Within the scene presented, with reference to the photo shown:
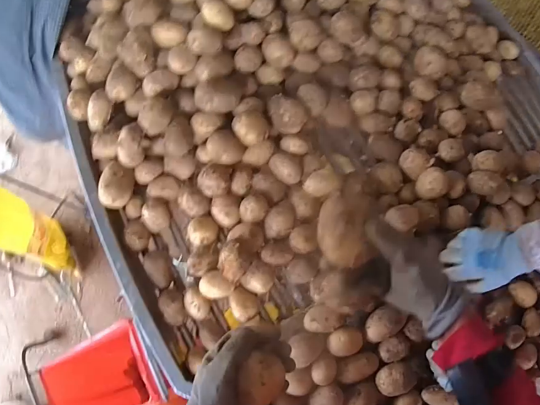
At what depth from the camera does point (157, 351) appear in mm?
556

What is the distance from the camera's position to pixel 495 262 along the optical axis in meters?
0.49

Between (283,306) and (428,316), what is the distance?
288 mm

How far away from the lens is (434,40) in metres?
0.68

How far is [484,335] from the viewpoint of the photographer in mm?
348

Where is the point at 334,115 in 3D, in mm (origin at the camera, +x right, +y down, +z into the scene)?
(116, -164, 690)

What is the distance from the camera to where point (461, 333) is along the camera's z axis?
1.172ft

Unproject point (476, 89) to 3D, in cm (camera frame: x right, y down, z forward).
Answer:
(37.8, -22.9, 61.7)

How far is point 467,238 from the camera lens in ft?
1.75

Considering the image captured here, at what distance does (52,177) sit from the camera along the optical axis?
164.3 cm

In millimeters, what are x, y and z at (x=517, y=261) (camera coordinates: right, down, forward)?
(372, 79, 477)

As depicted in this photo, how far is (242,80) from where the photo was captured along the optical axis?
66.7 centimetres

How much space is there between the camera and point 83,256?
1.54m
